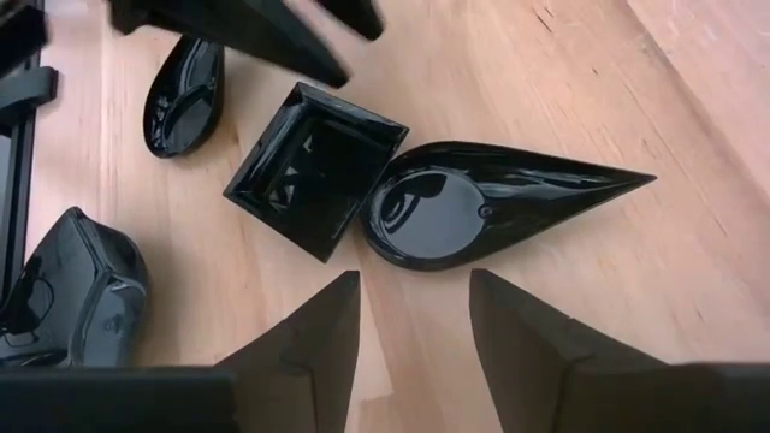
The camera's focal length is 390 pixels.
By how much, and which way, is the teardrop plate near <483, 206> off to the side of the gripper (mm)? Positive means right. 26
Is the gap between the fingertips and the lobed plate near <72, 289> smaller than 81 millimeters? Nope
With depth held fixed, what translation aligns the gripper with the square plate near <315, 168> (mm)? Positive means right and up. [-39, 18]
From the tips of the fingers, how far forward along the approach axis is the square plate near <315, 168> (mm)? 67
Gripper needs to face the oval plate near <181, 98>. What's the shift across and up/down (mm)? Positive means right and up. [-116, 44]
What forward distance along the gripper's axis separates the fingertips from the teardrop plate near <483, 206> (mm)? 38
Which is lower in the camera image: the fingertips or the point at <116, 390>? The point at <116, 390>
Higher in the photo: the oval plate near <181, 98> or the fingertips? The oval plate near <181, 98>
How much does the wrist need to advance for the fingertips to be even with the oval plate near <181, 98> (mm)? 117
